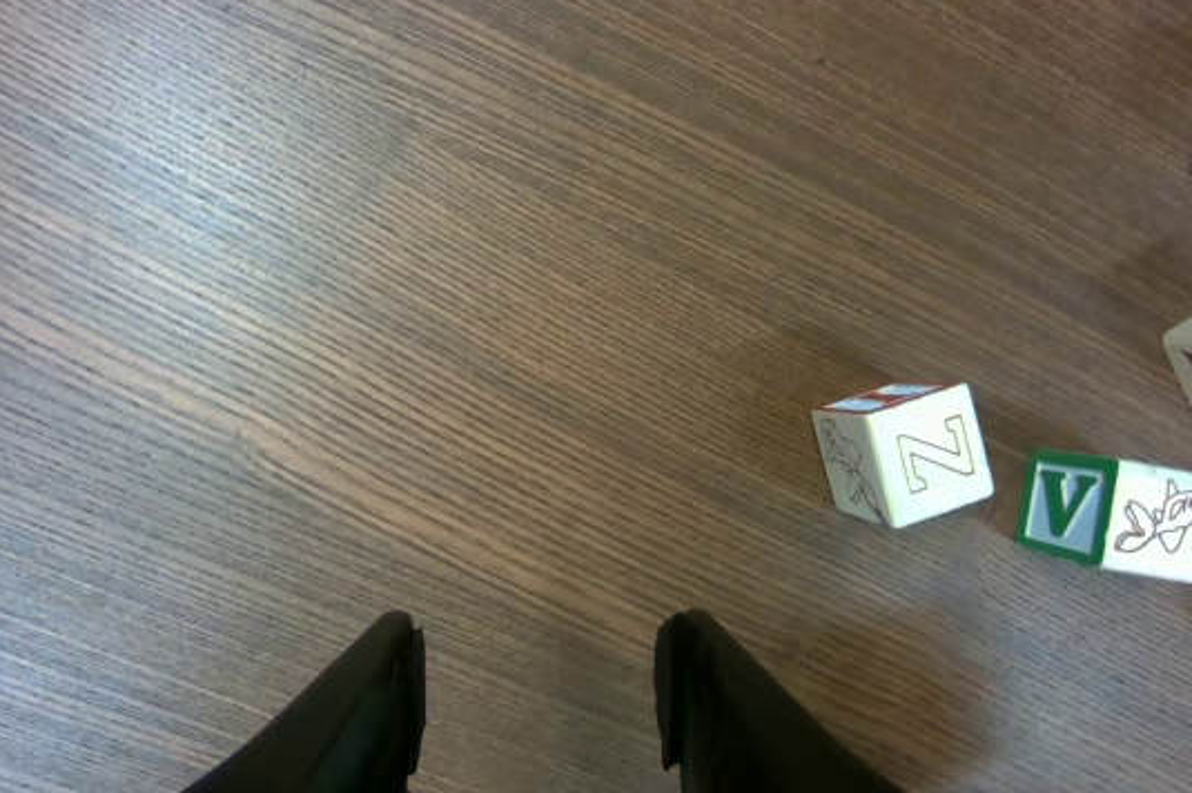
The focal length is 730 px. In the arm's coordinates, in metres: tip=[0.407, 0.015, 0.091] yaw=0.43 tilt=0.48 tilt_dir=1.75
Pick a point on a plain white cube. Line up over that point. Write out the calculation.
Plain white cube: pixel (899, 435)
Going straight down, the gripper lands at: (500, 520)
Error right in the image ≈ 0.098 m
Error up in the image ≈ 0.026 m
Image right, in the arm's axes = (cos(yaw), sin(yaw)) = (cos(0.43), sin(0.43)) = (0.909, 0.417)
Image up, in the arm's axes = (-sin(yaw), cos(yaw)) = (-0.417, 0.909)
Move = error right × image right + error up × image up = 0.098 × (0.909, 0.417) + 0.026 × (-0.417, 0.909) = (0.078, 0.065) m
Target = tip + move = (0.407, 0.015) + (0.078, 0.065) = (0.485, 0.080) m
Distance to move = √(0.078² + 0.065²) = 0.102 m
Lined up to begin with (within 0.02 m)? 0.102 ≥ 0.02, so no
